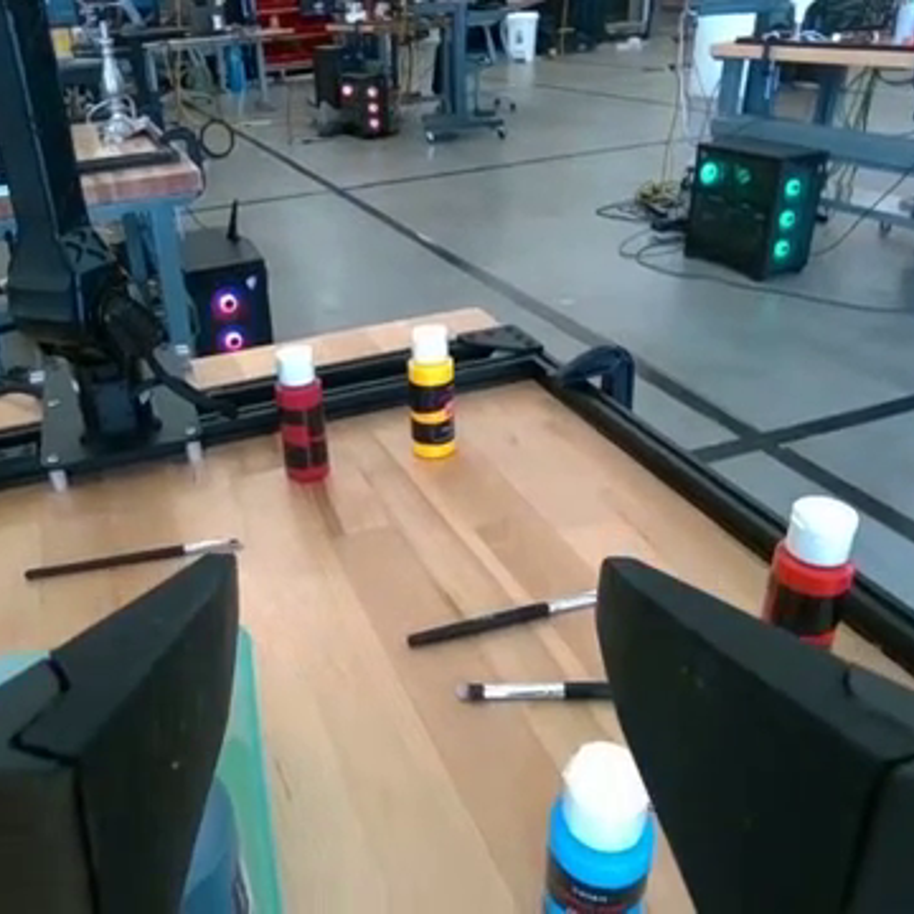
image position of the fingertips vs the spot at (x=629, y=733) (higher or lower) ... Higher
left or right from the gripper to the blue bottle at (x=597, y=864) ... Right
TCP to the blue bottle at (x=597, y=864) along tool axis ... 10.3 cm
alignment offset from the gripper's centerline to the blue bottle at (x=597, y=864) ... 6.9 cm to the right, 16.1 cm down
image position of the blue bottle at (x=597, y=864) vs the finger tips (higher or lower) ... Lower
